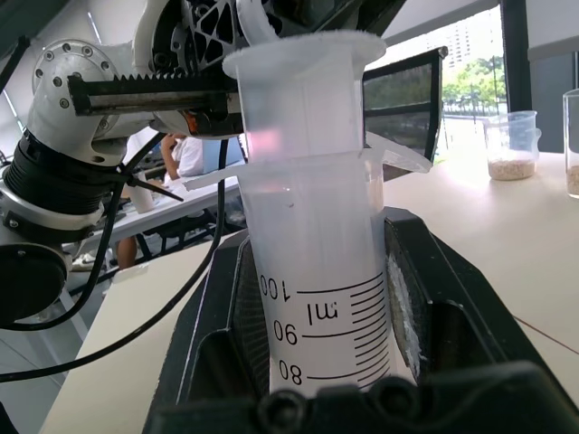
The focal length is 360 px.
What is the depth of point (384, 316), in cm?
8.3
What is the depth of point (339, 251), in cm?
7.4
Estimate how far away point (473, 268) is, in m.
0.066
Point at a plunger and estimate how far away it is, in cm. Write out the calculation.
Position in the image: (303, 89)
Opposite edges: (302, 35), (317, 154)
Size in pixels = sqrt((317 - 302)^2 + (154 - 35)^2) = 120 px
Actual size: about 2.3 cm
Distance = focal length * actual size / size in pixels = 360 * 2.3 / 120 = 6.9 cm
